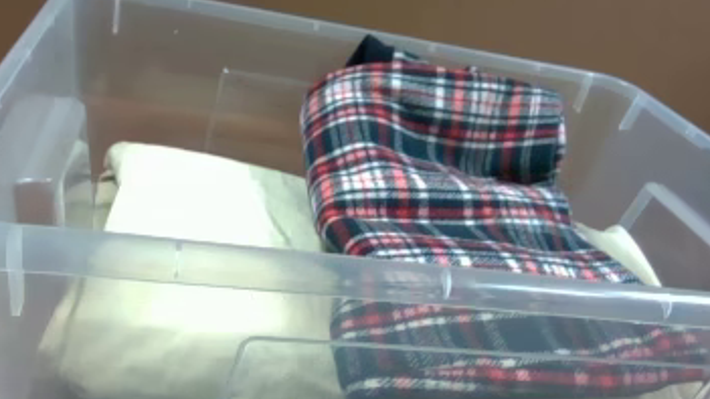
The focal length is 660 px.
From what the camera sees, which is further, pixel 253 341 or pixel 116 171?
pixel 116 171

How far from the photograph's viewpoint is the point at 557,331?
0.705 feet

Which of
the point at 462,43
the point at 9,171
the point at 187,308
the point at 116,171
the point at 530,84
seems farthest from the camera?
the point at 462,43

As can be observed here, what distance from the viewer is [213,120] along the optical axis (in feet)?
1.376

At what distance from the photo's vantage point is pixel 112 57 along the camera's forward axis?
0.388 m

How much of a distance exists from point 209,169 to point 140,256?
0.201 m

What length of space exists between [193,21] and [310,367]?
9.90 inches

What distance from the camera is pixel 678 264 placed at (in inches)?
14.34

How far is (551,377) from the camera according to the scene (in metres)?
0.231

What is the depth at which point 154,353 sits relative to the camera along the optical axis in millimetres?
195

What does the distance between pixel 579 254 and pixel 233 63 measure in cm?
22.9

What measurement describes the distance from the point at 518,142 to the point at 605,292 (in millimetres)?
213

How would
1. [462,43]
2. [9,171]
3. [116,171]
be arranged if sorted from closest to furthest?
[9,171] → [116,171] → [462,43]

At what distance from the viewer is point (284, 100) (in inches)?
16.53

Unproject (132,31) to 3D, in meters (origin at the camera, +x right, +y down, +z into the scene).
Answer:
(-0.130, -0.098, 0.383)

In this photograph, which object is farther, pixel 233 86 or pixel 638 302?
pixel 233 86

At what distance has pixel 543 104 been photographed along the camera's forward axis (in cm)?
40.2

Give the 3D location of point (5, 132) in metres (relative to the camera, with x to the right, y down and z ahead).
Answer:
(-0.122, -0.023, 0.222)

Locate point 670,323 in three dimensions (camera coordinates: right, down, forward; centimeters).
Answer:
(9.8, 3.9, 20.9)

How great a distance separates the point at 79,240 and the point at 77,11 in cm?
25.1

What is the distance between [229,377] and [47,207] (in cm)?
9.8

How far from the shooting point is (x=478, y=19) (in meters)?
0.616

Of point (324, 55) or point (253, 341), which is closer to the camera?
point (253, 341)
